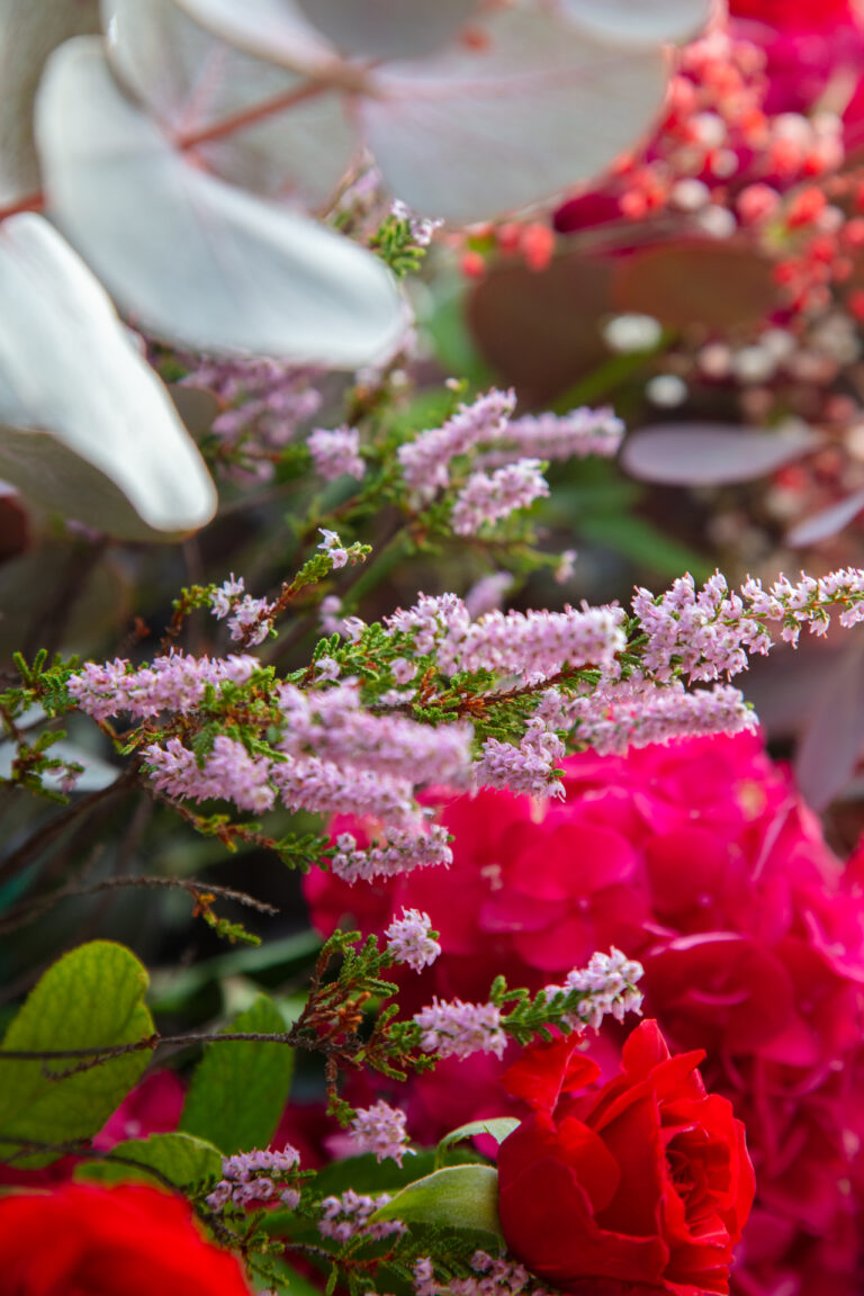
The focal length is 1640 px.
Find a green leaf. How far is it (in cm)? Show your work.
Position in the image: (241, 1085)
Edge pixels: (216, 1145), (273, 1005)
Size in the image = √((273 − 216)² + (1145 − 1005)²) = 151 px
Actual size ≈ 2.6 cm
Depth = focal length × actual size / size in the image = 1640 × 2.6 / 151 = 28.2 cm
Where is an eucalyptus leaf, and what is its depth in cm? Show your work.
Position in the image: (199, 235)
Edge pixels: (36, 118), (374, 359)
Size in the image = √((374 − 36)² + (359 − 118)²) = 415 px
Actual size ≈ 5.3 cm
Depth = focal length × actual size / size in the image = 1640 × 5.3 / 415 = 20.9 cm
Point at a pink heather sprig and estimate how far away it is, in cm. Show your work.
Position in the image: (512, 638)
Edge pixels: (385, 624), (626, 642)
Size in the image = √((626 − 385)² + (642 − 624)²) = 242 px
Actual size ≈ 3.2 cm
Depth = focal length × actual size / size in the image = 1640 × 3.2 / 242 = 21.7 cm
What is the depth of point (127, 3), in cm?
22.2
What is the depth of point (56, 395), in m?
0.206
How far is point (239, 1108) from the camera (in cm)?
27.6
